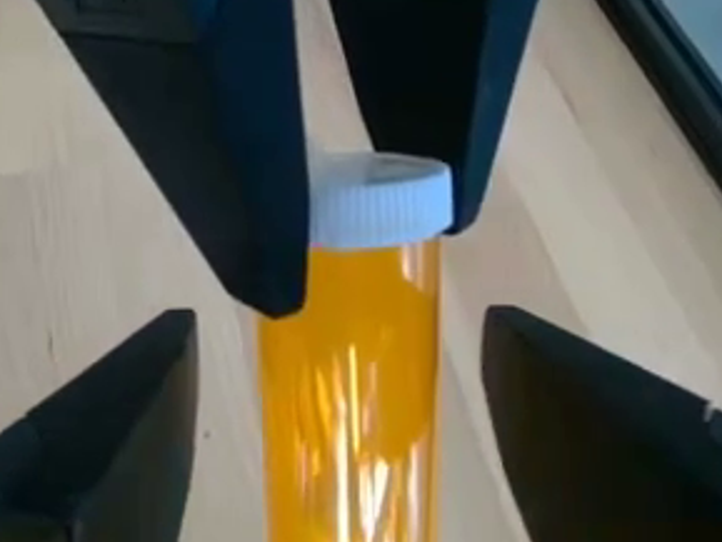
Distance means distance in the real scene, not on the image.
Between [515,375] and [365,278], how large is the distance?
0.025m

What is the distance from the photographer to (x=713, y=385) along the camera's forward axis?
34.6 centimetres

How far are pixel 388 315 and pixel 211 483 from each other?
0.703ft

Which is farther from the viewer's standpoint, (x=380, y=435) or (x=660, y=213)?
(x=660, y=213)

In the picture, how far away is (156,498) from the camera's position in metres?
0.081

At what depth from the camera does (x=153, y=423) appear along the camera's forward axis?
0.078 metres

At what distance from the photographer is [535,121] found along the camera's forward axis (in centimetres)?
41.0

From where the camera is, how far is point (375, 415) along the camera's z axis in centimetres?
9.9

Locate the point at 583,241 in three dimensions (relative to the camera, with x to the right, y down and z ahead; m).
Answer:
(0.099, -0.014, 0.375)

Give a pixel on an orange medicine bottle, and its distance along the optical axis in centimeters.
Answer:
[351,418], 9.9 centimeters

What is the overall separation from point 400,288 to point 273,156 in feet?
0.082

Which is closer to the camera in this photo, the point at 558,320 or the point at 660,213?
the point at 558,320

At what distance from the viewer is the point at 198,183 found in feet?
0.279

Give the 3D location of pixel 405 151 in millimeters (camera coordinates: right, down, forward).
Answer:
(6, -16, 109)

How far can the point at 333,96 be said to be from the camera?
0.400 meters

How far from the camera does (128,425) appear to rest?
0.071 metres

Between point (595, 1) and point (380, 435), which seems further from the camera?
point (595, 1)

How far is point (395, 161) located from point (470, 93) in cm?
1.2
